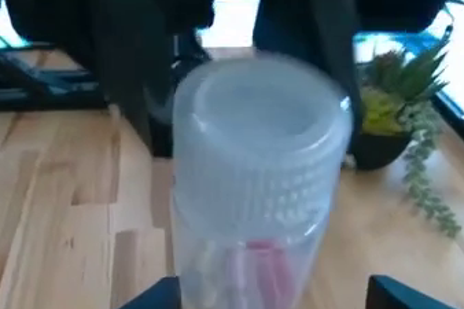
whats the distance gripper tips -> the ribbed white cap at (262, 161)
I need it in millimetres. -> 42
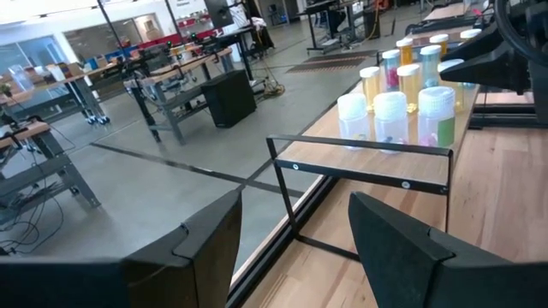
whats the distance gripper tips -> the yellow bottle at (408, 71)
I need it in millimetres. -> 313
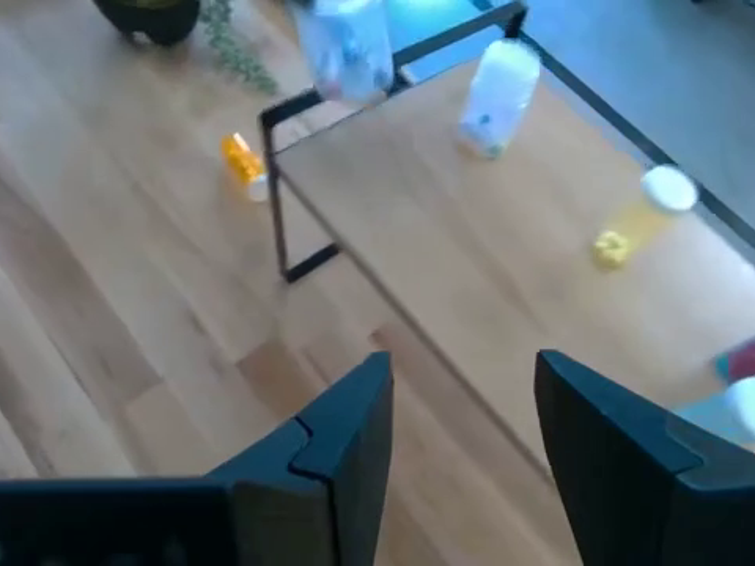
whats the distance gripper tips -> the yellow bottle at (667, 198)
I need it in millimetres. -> 186
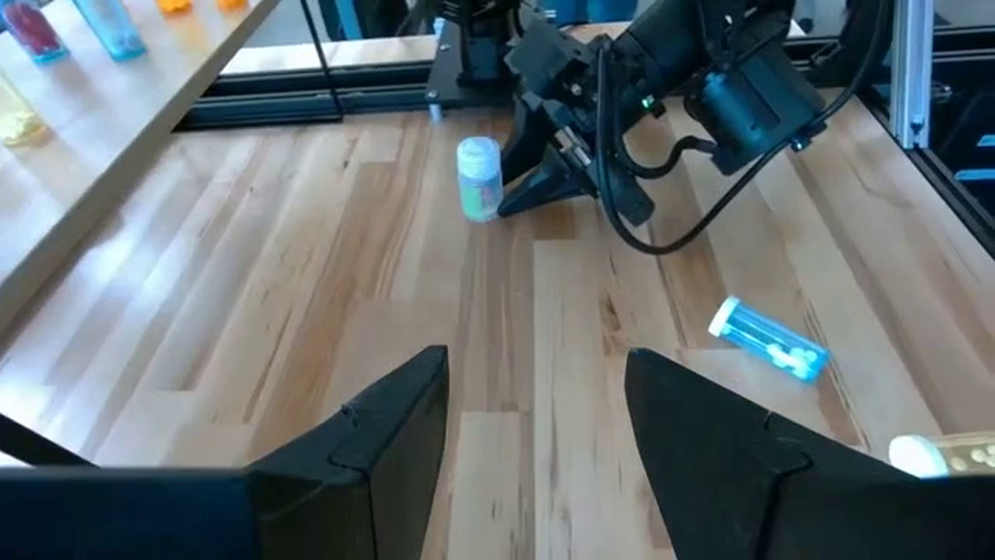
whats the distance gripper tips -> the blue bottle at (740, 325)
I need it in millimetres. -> 233
